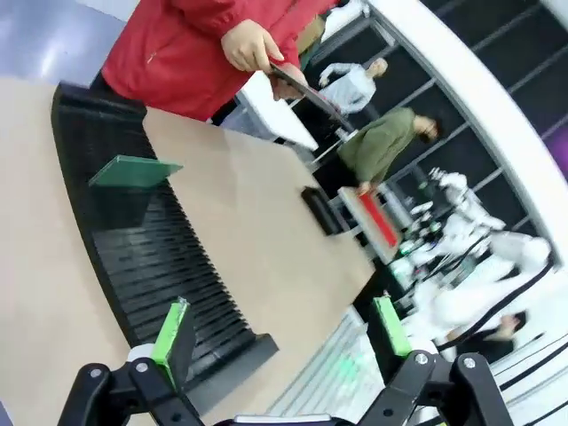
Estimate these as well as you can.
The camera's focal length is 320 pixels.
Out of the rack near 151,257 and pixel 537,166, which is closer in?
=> the rack near 151,257
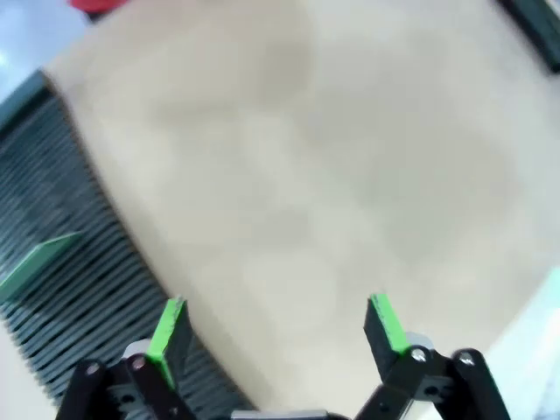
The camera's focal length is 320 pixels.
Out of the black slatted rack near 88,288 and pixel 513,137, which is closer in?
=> the black slatted rack near 88,288
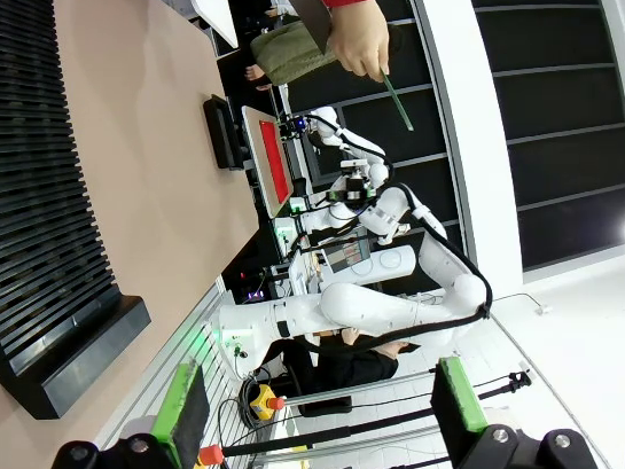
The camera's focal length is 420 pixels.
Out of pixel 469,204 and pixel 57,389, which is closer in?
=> pixel 57,389
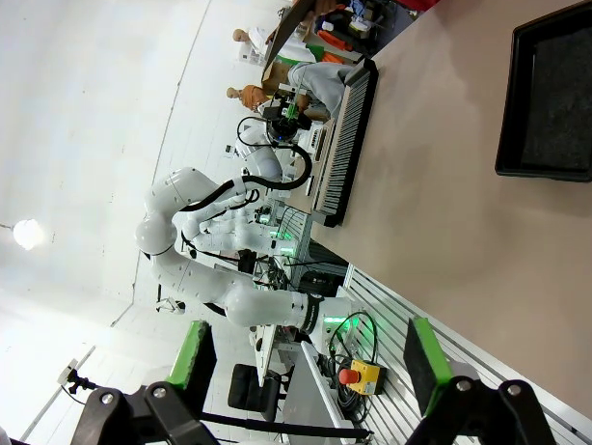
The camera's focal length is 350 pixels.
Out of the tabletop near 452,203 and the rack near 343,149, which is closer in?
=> the tabletop
